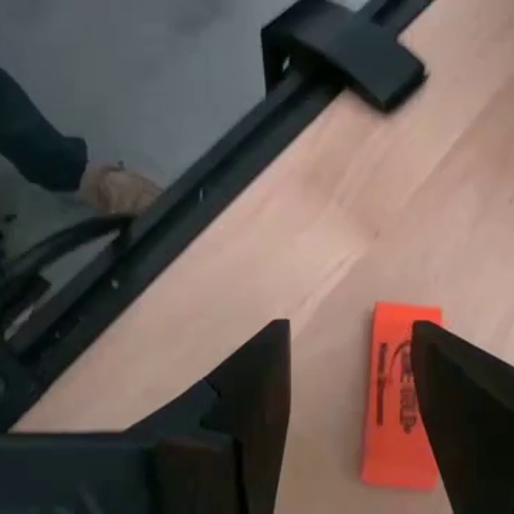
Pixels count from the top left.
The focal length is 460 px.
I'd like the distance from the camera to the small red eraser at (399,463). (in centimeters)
Approximately 12.0 centimetres

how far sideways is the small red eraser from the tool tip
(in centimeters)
1.4 centimetres right

